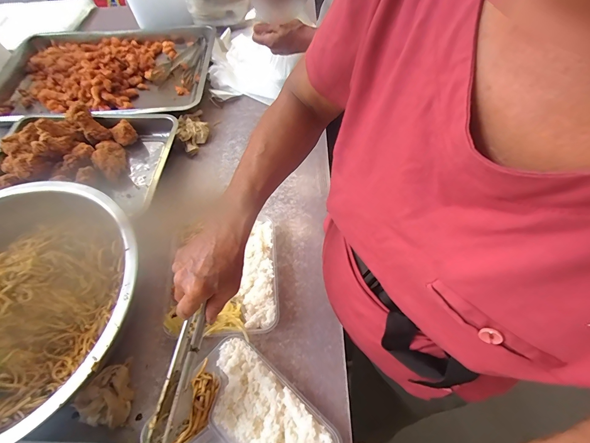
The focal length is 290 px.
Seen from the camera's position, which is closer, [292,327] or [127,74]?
[292,327]

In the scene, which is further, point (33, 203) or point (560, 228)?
point (33, 203)

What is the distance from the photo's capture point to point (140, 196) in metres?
0.602

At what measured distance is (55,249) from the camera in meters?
0.444

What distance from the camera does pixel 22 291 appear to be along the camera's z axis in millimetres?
394

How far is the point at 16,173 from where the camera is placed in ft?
1.809

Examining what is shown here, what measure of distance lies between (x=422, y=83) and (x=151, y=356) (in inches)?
19.40

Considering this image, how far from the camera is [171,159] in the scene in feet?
2.000

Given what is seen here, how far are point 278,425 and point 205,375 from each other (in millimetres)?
119

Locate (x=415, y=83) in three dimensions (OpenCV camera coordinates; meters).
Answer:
(0.078, -0.089, 0.199)

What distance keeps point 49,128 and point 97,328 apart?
44.3 centimetres

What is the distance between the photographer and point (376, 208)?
0.860 ft

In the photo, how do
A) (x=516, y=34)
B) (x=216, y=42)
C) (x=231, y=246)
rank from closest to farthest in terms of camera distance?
(x=516, y=34) < (x=231, y=246) < (x=216, y=42)

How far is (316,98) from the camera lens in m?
0.342

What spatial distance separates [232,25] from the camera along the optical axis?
0.869 m

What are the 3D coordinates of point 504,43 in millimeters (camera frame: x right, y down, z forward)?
(100, -85, 150)

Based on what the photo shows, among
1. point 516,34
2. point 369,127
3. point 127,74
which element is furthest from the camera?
point 127,74

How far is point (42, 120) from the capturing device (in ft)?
1.997

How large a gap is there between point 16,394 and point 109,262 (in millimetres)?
205

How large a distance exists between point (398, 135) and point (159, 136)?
2.034 feet

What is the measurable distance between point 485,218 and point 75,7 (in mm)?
1522

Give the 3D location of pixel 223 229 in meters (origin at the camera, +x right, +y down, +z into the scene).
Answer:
(-0.082, 0.010, 0.325)

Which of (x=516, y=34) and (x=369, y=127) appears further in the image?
(x=369, y=127)
